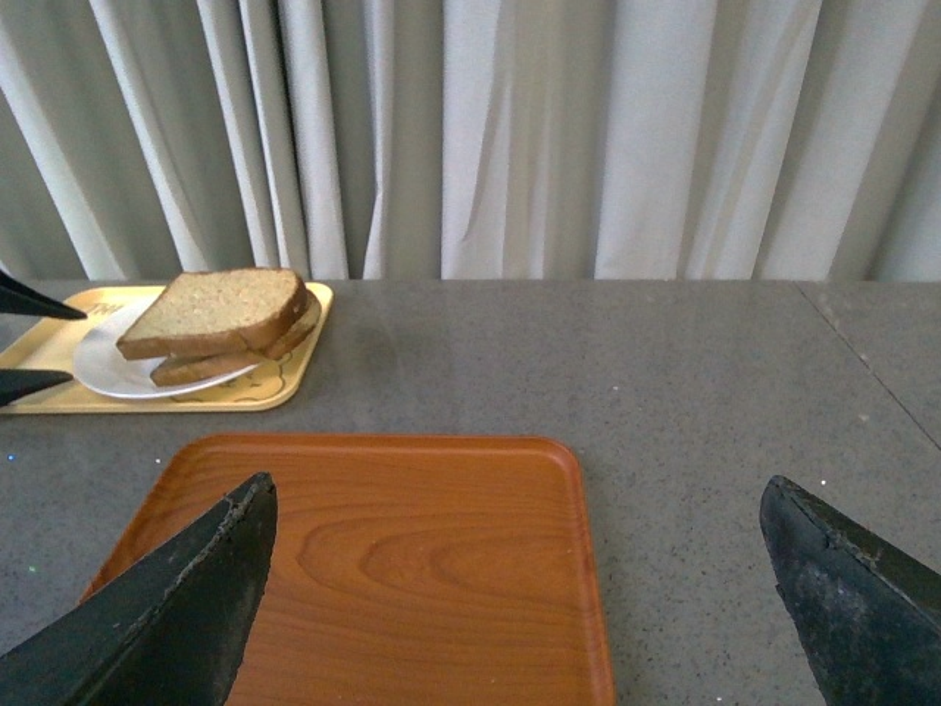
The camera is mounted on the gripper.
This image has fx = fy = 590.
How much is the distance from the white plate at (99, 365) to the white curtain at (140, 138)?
That's roughly 26.0 centimetres.
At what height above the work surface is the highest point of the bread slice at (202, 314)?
It reaches 8.2 centimetres.
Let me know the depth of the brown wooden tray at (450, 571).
The depth is 36.7 centimetres.
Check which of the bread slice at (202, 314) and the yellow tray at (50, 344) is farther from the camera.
The yellow tray sits farther back.
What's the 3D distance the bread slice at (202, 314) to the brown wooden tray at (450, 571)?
It's about 30.8 centimetres.
